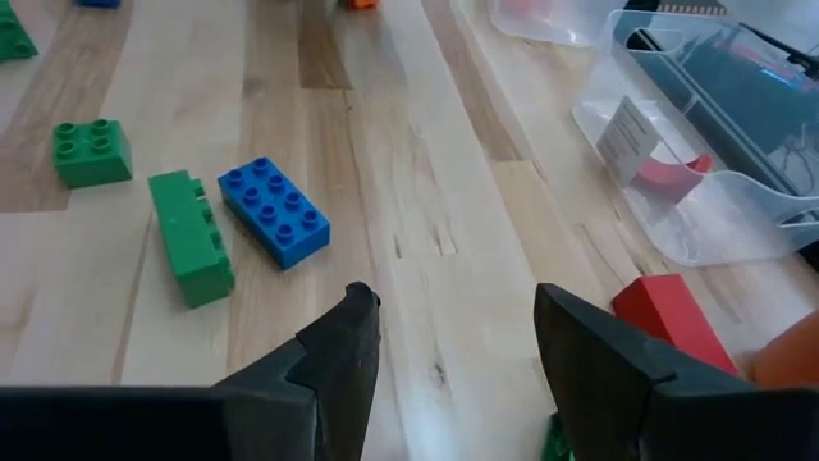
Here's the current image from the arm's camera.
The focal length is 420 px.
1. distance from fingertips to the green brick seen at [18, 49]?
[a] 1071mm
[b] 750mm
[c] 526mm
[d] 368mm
[d]
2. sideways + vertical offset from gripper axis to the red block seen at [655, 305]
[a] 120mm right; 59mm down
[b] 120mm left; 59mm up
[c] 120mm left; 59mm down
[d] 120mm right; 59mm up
[a]
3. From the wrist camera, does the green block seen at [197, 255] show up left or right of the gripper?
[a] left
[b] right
[a]
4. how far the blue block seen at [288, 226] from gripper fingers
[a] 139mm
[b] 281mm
[a]
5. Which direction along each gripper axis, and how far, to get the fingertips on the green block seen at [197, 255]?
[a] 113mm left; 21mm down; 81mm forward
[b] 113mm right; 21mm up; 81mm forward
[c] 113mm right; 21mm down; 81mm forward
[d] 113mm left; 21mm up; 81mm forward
[a]
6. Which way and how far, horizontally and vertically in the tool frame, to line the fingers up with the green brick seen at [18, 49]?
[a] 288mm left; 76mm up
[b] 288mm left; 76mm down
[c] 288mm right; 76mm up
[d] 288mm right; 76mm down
[a]
